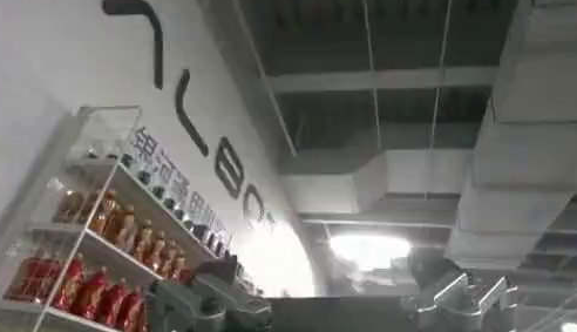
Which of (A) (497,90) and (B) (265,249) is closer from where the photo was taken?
(A) (497,90)

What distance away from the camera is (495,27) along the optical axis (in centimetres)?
370.1

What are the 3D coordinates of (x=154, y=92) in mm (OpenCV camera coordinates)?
(-928, -511, 2739)

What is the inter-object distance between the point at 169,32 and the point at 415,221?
4.744 metres

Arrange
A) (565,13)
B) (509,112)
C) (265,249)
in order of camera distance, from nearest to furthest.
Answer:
(565,13), (509,112), (265,249)

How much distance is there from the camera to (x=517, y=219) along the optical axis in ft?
16.580

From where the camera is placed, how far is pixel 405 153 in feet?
16.826

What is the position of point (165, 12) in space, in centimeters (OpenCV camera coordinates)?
(-89.3, -112.0, 288.4)

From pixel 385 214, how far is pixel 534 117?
3.239m

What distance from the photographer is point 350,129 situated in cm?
549.3

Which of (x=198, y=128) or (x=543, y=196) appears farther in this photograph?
(x=543, y=196)

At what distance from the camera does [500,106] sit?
344.0 centimetres

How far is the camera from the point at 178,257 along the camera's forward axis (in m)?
2.453

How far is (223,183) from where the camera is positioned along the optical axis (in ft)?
12.388

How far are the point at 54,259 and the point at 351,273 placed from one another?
22.856 feet

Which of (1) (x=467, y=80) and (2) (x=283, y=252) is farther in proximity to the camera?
(2) (x=283, y=252)

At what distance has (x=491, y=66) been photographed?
352.2 centimetres

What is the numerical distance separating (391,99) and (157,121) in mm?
3061

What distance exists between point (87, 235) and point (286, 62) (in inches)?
125.55

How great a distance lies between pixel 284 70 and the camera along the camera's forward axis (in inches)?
169.97

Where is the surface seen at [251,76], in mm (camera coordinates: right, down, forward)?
(-418, -1015, 4475)

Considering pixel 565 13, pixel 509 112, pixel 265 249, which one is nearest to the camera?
pixel 565 13

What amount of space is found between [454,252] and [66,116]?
6.058m
